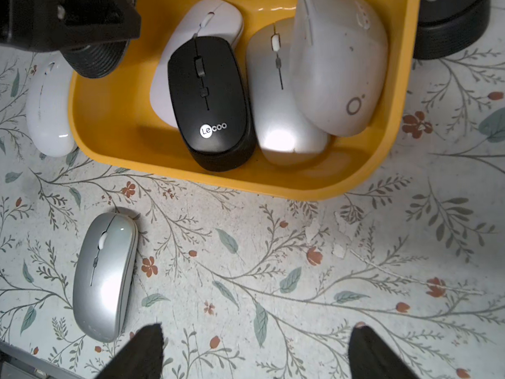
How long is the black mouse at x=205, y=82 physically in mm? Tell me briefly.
It measures roughly 99 mm.

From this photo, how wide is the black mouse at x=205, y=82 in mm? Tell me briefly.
Close to 57 mm.

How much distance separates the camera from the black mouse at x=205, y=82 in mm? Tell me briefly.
Somewhere near 214 mm.

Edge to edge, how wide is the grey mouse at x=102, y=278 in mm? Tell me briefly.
55 mm, roughly.

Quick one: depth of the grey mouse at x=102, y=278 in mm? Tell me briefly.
It's roughly 255 mm from the lens.

